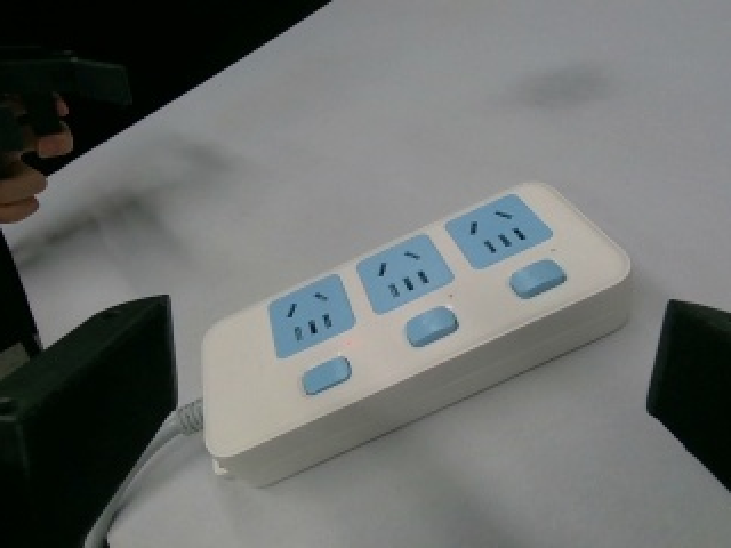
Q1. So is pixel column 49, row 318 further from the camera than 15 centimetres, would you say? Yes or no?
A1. yes

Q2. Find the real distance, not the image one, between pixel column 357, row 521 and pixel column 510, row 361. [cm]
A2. The segment joining pixel column 357, row 521 and pixel column 510, row 361 has a length of 7.7 centimetres.

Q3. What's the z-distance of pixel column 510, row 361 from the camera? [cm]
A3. From the viewpoint of this photo, pixel column 510, row 361 is 18.0 centimetres away.

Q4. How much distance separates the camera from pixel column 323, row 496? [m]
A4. From where the picture was taken, pixel column 323, row 496 is about 0.181 metres away.

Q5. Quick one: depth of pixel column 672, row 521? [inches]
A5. Pixel column 672, row 521 appears at a camera distance of 5.6 inches.

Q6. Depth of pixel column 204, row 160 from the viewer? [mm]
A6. Relative to the camera, pixel column 204, row 160 sits at a depth of 422 millimetres.

